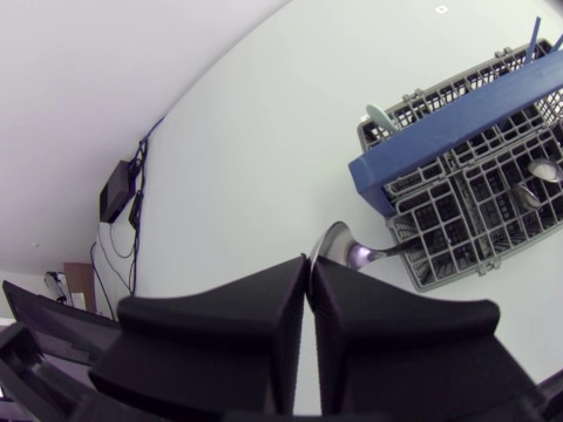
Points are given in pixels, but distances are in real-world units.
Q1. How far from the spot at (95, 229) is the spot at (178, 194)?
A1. 96.4 cm

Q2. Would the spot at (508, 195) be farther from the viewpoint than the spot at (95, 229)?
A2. no

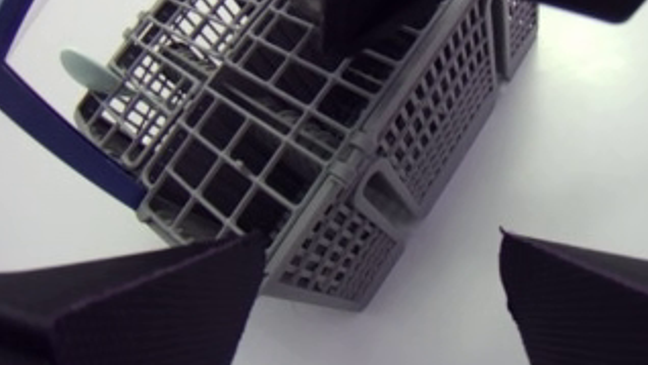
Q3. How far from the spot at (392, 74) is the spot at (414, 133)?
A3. 3.5 cm

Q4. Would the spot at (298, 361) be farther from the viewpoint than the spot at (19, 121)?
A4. yes

